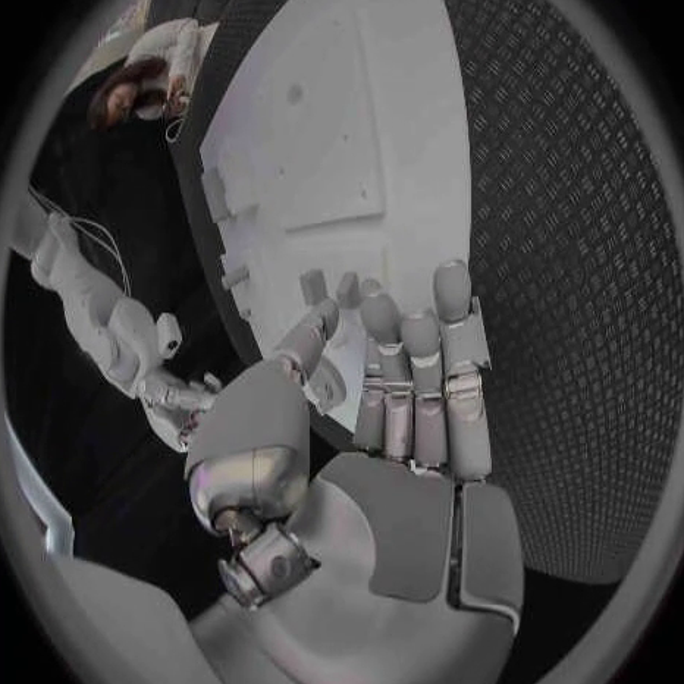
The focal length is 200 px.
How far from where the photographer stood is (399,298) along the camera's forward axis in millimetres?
136

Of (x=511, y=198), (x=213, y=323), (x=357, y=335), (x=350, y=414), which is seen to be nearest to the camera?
(x=511, y=198)

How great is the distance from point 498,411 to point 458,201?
0.397 feet

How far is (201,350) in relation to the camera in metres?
1.088

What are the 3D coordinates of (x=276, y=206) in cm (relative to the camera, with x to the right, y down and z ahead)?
(-6.3, -10.4, 17.1)

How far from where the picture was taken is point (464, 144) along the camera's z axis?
0.068 m

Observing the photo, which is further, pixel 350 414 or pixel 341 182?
pixel 350 414

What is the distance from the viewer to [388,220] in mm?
114

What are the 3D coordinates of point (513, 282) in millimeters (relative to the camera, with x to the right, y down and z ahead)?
(92, -26, 84)

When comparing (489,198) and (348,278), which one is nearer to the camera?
(489,198)

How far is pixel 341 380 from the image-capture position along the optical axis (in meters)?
0.232

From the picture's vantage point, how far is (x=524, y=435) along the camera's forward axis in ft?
0.358

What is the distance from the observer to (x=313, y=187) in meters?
0.129

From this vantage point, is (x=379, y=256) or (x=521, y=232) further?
(x=379, y=256)

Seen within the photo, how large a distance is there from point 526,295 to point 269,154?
0.210 m

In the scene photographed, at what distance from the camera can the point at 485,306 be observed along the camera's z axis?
0.101 m

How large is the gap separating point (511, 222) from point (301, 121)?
5.57 inches

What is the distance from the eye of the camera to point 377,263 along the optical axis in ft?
0.413

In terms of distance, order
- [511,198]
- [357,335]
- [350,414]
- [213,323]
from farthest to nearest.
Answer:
[213,323], [350,414], [357,335], [511,198]

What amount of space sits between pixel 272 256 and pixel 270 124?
0.116 metres

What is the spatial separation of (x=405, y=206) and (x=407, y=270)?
33mm

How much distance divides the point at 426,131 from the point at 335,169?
0.059 m

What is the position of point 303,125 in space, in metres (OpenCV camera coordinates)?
(-0.028, -0.122, 0.109)
